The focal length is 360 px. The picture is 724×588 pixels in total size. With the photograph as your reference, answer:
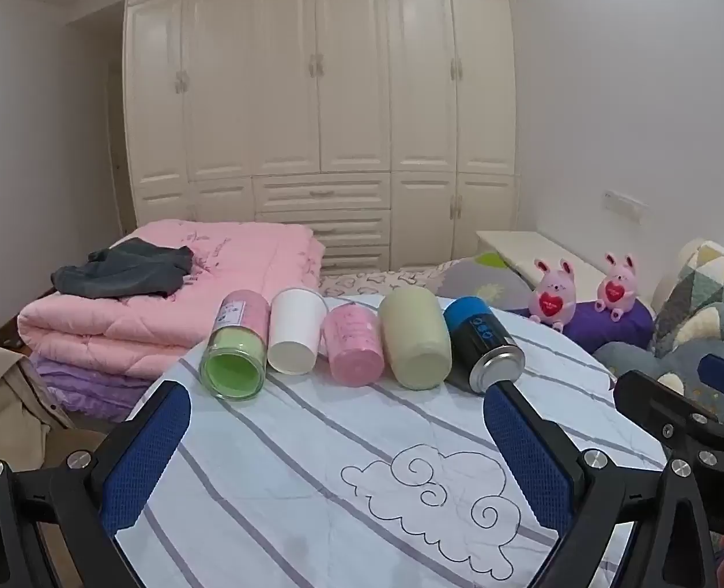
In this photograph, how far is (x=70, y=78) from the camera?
1.85 meters

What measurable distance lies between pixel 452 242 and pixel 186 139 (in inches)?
67.33

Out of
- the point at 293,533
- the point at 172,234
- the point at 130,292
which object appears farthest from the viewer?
the point at 172,234

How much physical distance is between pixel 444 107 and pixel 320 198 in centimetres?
89.7

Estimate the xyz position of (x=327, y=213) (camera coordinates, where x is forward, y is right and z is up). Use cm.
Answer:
(199.8, -19.7, 46.4)

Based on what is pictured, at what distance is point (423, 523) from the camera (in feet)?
0.72

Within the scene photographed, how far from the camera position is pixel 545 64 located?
4.597 feet

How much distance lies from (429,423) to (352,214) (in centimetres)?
179.6

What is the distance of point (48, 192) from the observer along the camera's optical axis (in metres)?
1.91

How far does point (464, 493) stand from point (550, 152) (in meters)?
1.83

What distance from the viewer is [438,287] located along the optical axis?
4.691 feet

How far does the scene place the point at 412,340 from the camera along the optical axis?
13.68 inches

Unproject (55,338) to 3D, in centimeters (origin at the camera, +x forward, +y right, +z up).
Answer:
(77.7, -92.6, -14.9)

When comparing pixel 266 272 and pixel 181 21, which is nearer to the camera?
pixel 266 272

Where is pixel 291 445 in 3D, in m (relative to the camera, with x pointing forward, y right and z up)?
(0.291, -0.060, -0.135)

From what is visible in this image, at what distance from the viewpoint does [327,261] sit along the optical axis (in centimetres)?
212.0

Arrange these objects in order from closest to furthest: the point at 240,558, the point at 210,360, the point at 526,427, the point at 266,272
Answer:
1. the point at 526,427
2. the point at 240,558
3. the point at 210,360
4. the point at 266,272

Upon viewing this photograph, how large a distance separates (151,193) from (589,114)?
239.6 centimetres

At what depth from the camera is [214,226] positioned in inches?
57.31

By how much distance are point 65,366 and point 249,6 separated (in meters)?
1.97

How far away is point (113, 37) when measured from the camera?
7.205 ft

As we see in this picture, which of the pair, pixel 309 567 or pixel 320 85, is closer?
pixel 309 567
